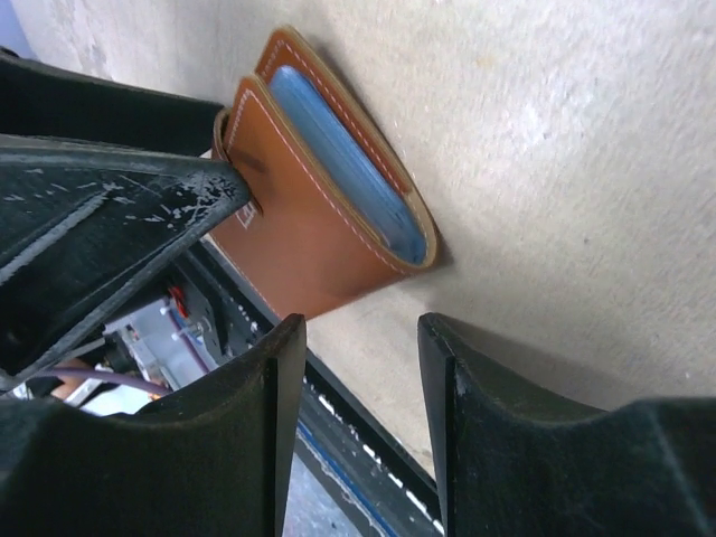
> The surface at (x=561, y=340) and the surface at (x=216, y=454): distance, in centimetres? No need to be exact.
9cm.
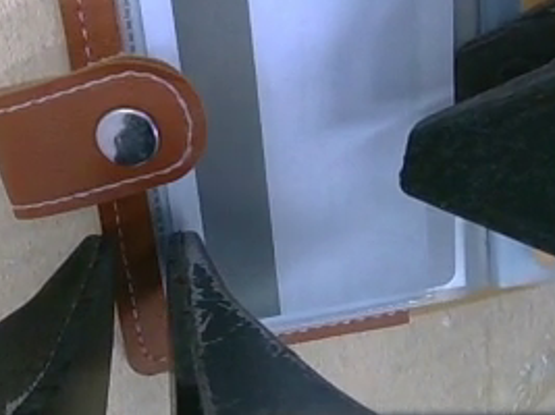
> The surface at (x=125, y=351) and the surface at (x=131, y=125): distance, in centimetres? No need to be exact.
6cm.
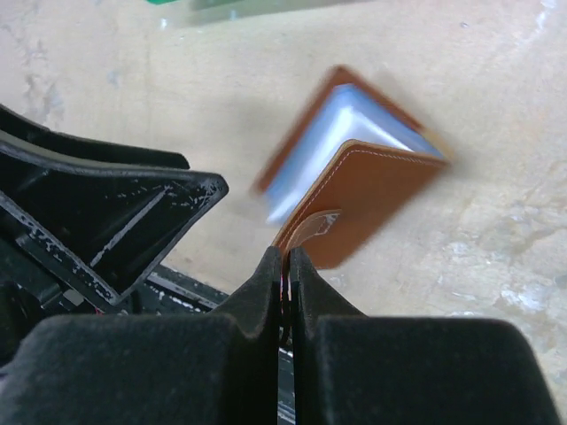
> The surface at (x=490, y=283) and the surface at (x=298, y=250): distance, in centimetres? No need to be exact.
14cm.
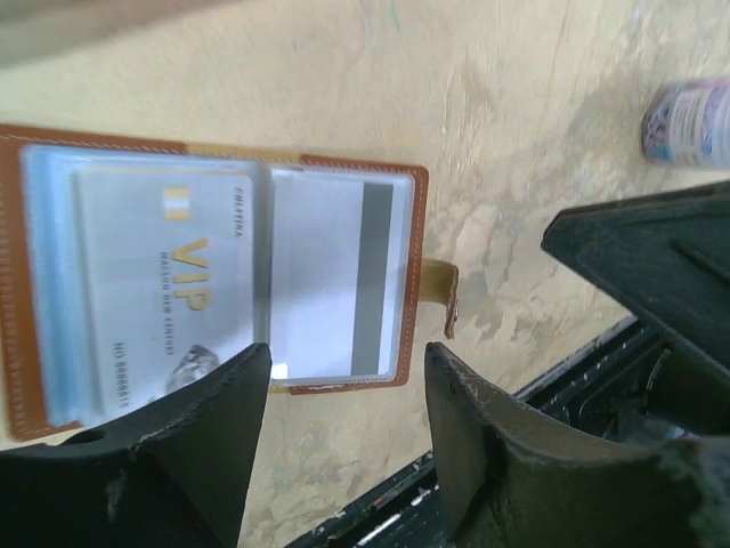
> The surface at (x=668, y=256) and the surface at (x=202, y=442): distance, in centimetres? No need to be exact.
13cm.
